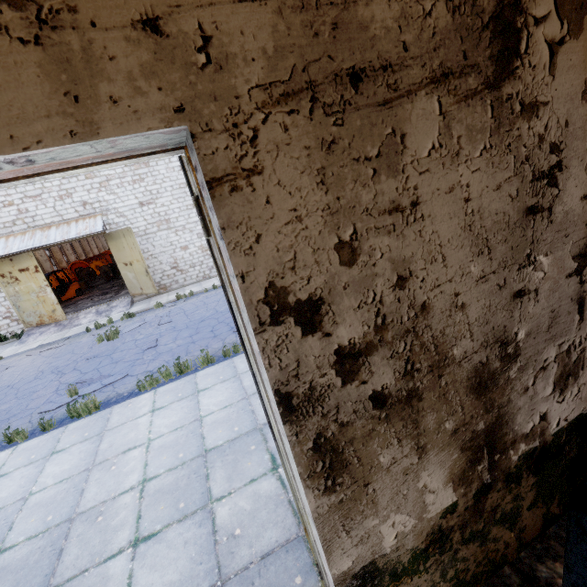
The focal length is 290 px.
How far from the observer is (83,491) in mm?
4863

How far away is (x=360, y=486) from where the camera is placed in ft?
5.81

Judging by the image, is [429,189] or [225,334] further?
[225,334]

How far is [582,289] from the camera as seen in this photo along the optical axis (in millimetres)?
2186

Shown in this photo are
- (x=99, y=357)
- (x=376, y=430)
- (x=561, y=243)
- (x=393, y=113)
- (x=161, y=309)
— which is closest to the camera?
(x=393, y=113)

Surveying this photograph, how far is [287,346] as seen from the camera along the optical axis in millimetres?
1389

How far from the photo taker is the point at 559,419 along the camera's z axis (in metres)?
2.46

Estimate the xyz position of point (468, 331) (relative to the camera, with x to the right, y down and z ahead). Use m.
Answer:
(1.09, 0.24, 1.83)

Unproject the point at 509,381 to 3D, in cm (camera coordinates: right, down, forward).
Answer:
(154, 62, 209)

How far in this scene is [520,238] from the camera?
1821 millimetres

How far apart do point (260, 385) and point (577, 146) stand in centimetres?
247

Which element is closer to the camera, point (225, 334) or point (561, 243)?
point (561, 243)

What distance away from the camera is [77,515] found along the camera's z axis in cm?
444

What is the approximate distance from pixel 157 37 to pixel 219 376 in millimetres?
7051

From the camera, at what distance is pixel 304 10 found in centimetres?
111

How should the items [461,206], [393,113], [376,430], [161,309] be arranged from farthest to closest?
[161,309], [376,430], [461,206], [393,113]

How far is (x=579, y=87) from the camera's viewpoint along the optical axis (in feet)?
5.67

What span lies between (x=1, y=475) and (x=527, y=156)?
924 cm

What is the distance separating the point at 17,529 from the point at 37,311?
1539 centimetres

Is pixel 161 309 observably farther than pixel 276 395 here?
Yes

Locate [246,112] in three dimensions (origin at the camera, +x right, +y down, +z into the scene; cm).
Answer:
(-18, -69, 111)

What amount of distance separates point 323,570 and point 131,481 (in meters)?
4.06

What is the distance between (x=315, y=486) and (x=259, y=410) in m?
4.30
